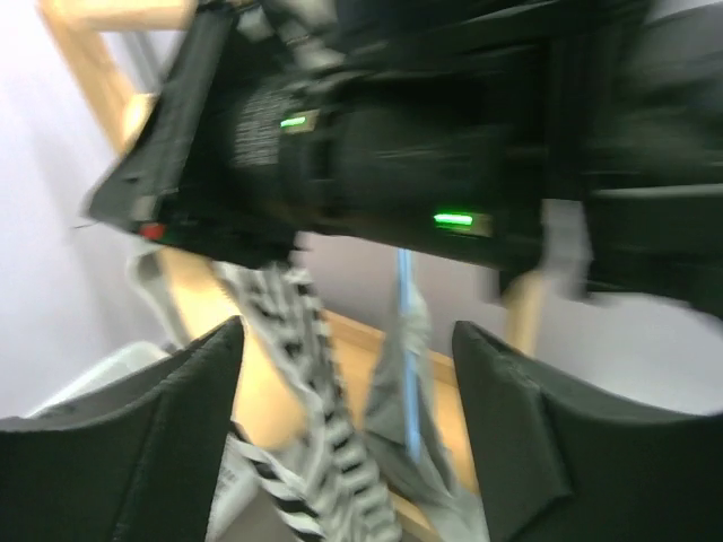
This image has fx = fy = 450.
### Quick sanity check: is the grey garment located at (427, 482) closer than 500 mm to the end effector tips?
Yep.

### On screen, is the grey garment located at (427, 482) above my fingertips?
Nope.

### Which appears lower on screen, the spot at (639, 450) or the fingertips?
The spot at (639, 450).

